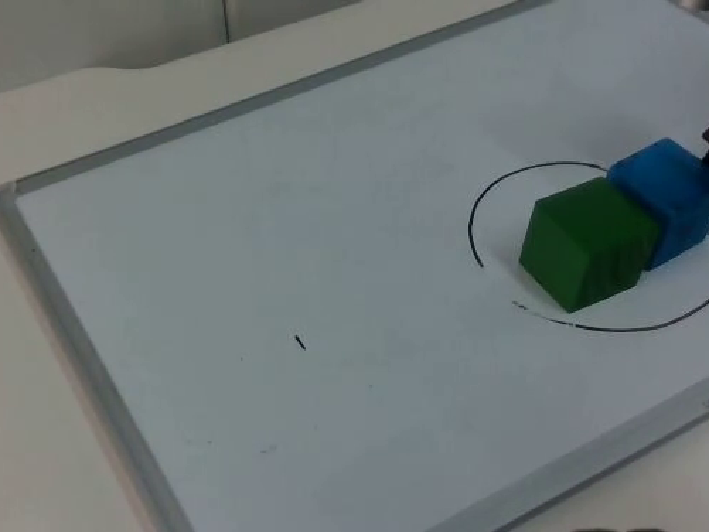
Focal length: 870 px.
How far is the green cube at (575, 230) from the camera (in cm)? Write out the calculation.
Actual span ≈ 7.5 cm
Opposite edges: (543, 198), (631, 286)
Span in the image = sqrt((631 - 543)^2 + (286 - 198)^2) = 124 px
Distance from the camera = focal length * actual span / span in the image = 870 * 7.5 / 124 = 52.6 cm
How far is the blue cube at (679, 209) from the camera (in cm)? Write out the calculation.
Actual span ≈ 6.6 cm
Opposite edges: (648, 147), (697, 244)
Span in the image = sqrt((697 - 648)^2 + (244 - 147)^2) = 109 px
Distance from the camera = focal length * actual span / span in the image = 870 * 6.6 / 109 = 52.7 cm
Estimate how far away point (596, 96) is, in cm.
65.1
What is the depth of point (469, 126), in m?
0.635
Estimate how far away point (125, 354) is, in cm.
50.9
